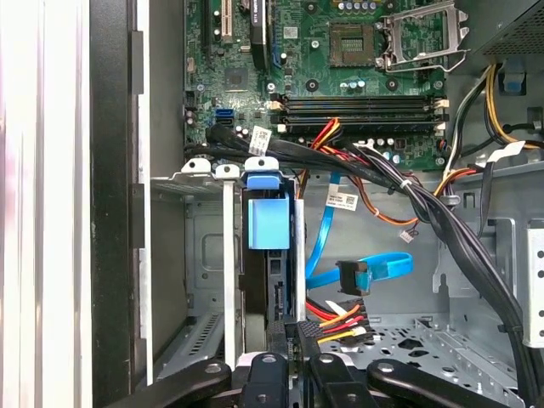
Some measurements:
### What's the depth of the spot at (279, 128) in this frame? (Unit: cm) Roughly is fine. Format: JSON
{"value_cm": 30}

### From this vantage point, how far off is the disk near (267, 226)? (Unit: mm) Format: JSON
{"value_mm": 176}

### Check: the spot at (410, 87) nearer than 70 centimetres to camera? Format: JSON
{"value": true}

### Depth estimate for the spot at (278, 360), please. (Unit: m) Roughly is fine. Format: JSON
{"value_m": 0.11}

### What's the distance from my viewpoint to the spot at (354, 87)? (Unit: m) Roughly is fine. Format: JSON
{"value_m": 0.31}

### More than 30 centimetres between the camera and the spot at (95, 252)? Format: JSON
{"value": false}

